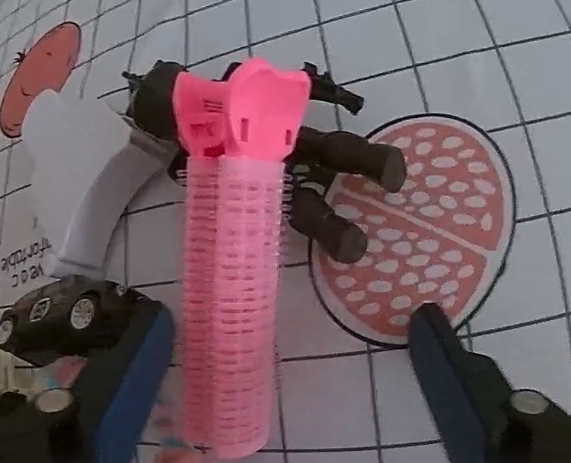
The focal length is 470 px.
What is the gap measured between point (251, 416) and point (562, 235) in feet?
0.33

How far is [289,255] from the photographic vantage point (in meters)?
0.15

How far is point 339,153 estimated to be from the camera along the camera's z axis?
0.12m

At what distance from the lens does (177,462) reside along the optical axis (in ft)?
0.40

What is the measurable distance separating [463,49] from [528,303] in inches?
3.32

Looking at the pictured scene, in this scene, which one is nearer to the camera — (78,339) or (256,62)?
(256,62)

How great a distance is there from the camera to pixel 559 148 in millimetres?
121

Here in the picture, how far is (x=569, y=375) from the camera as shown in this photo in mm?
108

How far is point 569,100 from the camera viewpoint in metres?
0.12

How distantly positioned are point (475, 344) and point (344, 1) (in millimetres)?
129

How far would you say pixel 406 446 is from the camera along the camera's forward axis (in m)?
0.12

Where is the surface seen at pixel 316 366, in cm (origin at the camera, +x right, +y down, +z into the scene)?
(0.9, 4.1, 13.6)

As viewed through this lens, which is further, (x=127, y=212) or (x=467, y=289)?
(x=127, y=212)

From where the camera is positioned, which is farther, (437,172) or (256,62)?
(437,172)

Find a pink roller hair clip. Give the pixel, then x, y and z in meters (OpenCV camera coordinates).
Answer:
(233, 274), at (-0.013, 0.010, 0.113)

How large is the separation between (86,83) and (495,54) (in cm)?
18.1

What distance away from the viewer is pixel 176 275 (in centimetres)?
16.1

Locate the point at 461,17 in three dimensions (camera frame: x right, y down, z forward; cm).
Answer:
(6.2, -7.3, 14.1)
